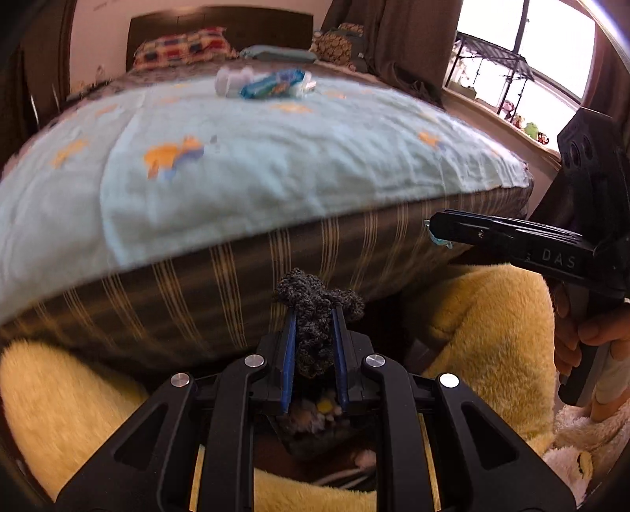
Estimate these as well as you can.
**Looking at this photo, what's the depth of the scrunchie at pixel [317, 315]?
1. 0.069 m
2. 0.117 m
3. 0.198 m**
2

**Looking at this photo, what's the depth of the spot at [258, 225]?
1. 0.153 m
2. 0.233 m
3. 0.101 m**
1

**Looking at this photo, what's the depth of the spot at [419, 185]?
1. 0.220 m
2. 0.050 m
3. 0.105 m**
1

**Looking at this photo, what's the depth of the spot at [421, 193]?
1. 0.023 m
2. 0.049 m
3. 0.221 m
4. 0.104 m**
3

